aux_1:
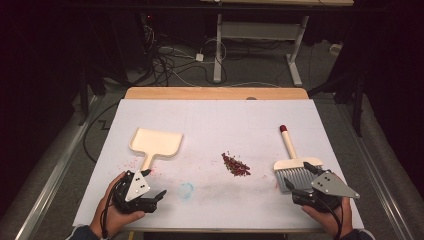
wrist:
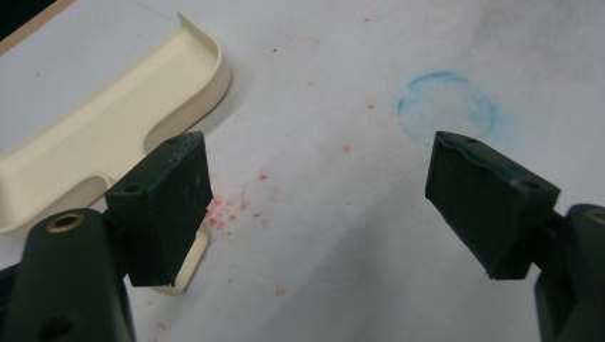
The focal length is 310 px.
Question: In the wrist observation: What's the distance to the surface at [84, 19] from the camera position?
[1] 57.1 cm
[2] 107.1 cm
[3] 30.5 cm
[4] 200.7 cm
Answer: [3]

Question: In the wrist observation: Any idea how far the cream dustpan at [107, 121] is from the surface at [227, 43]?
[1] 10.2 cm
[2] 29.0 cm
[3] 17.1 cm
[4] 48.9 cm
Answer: [1]

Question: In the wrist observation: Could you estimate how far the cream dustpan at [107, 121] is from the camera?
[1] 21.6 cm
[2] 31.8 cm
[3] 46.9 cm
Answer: [1]

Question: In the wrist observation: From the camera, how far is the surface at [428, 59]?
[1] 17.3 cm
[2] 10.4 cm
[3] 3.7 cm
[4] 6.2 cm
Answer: [1]

